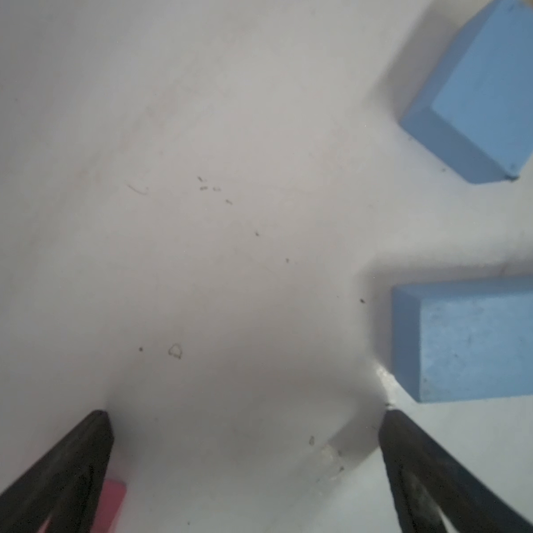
Question: Left of the end effector or right of it, where's the long blue block seen at column 523, row 336?
Answer: Right.

Question: how should the end effector move to reach the small blue cube seen at column 511, row 73, relative to itself
A rough figure will do. Spell it out.
Answer: Right sixty-three millimetres, then up ninety-three millimetres, then forward twenty-one millimetres.

Question: what is distance of the long blue block seen at column 523, row 336 to the camera
A rough figure will do. Spell it out.
Answer: Seventy-nine millimetres.

Question: For alignment with the long blue block seen at column 523, row 336, how much vertical motion in the tool frame does the gripper need? A rough figure will do. Spell it out.
Answer: Up thirty-six millimetres.

